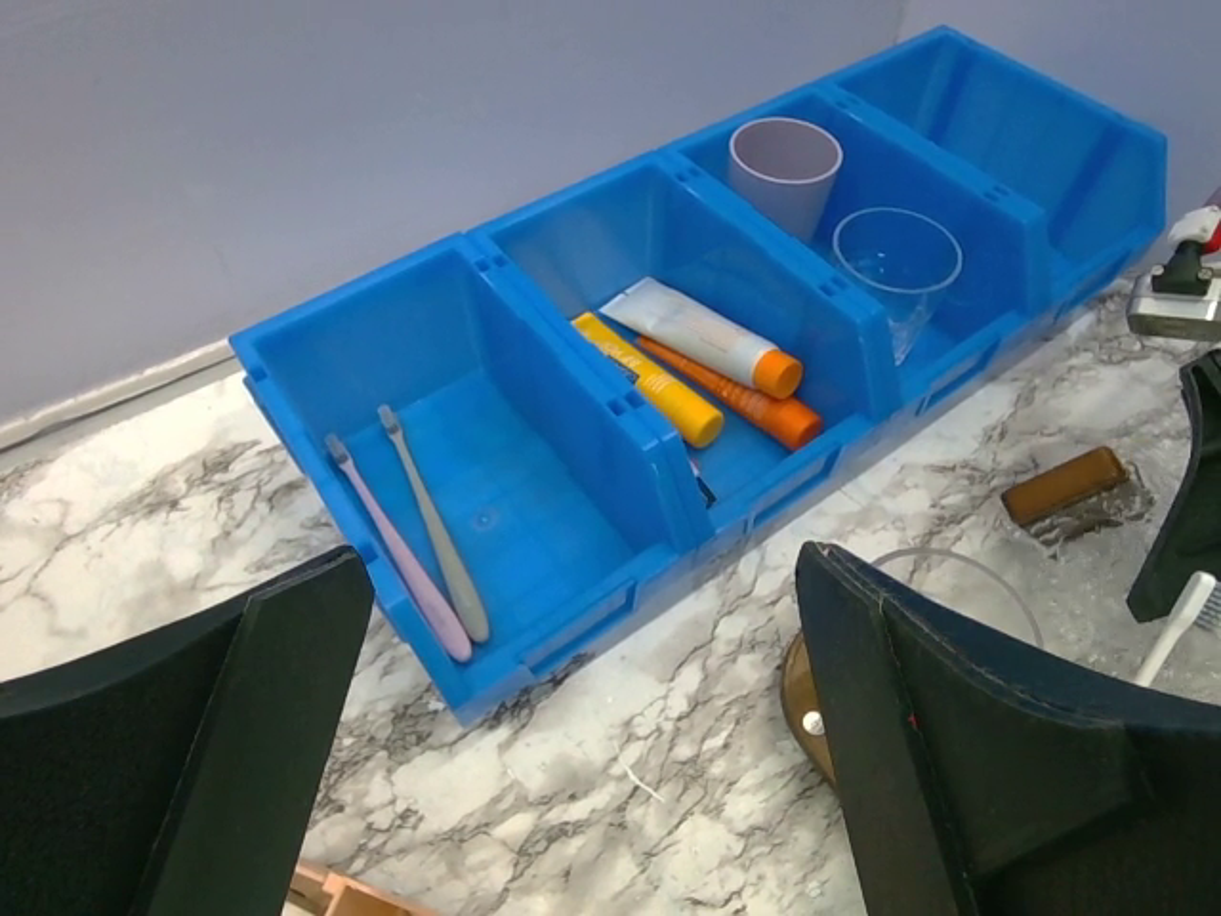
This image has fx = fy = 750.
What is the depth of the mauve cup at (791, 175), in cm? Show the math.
Physical size ≈ 7.6 cm
Endpoints: (731, 152), (829, 191)
Size in the image = √((829 − 731)² + (191 − 152)²) = 105 px
Depth = focal length × physical size ÷ size in the image = 750 × 7.6 ÷ 105 = 54.3 cm
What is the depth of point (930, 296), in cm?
47.1
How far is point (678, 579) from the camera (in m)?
0.431
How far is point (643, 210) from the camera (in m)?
0.530
